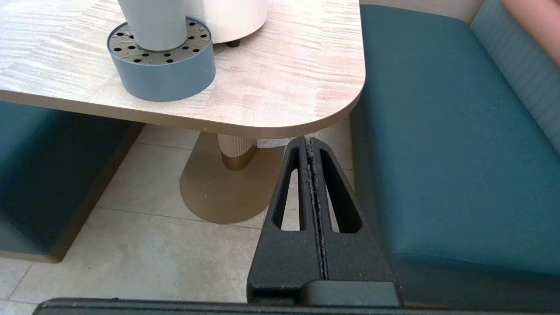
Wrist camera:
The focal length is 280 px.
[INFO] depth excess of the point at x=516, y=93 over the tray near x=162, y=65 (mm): 573
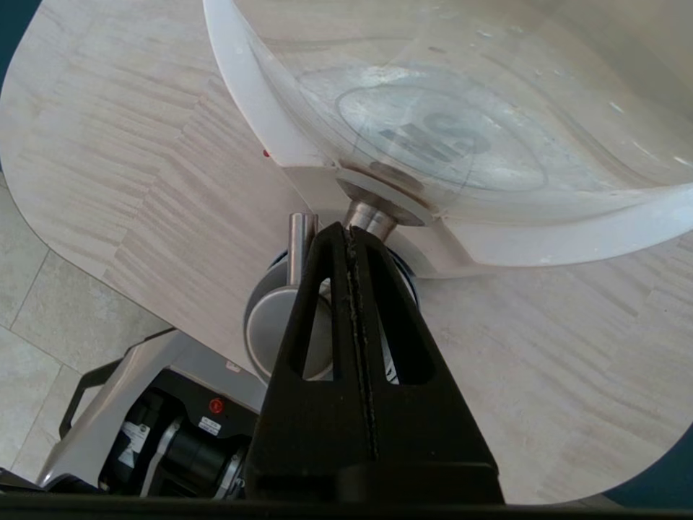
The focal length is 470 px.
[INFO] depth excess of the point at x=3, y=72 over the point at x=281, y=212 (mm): 317
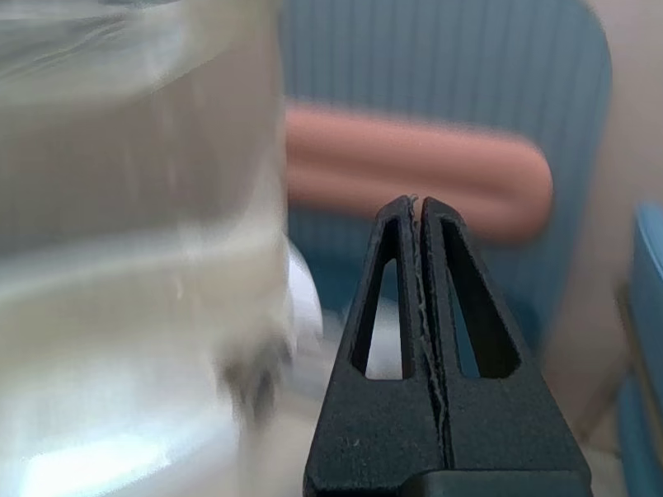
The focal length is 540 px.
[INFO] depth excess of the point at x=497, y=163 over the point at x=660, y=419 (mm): 345
